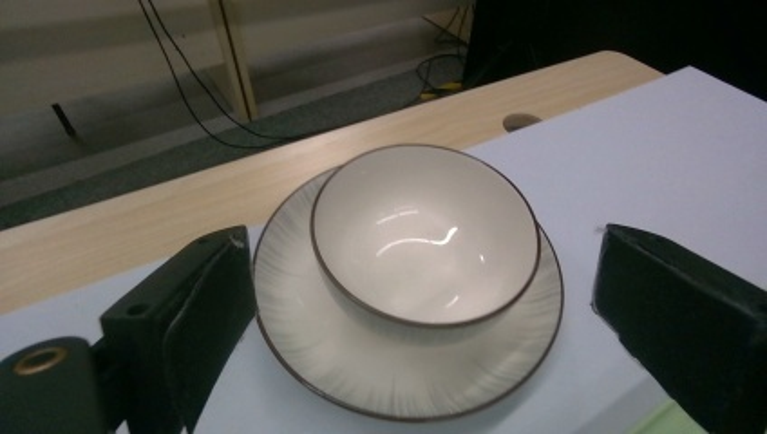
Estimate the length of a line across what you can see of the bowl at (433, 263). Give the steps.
Real size ≈ 11.3 cm
Edge pixels: (314, 213), (537, 257)
Apparent size = √((537 − 314)² + (257 − 213)²) = 227 px
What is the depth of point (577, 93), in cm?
46.0
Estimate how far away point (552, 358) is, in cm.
22.7
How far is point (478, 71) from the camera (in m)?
1.340
